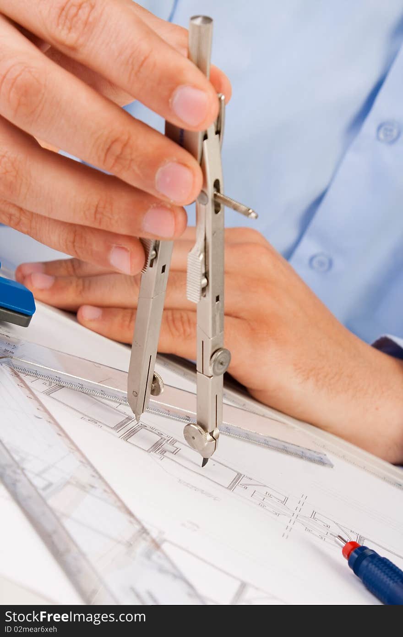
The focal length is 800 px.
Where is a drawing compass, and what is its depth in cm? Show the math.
Position in the image: (197, 276)
Opposite edges: (204, 464), (210, 19)
Apparent size = √((210 - 204)² + (464 - 19)²) = 445 px
True size ≈ 14.0 cm
Distance from the camera = focal length × true size / apparent size = 800 × 14.0 / 445 = 25.2 cm
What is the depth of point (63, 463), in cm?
24.0
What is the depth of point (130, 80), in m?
0.239
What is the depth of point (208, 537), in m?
0.230
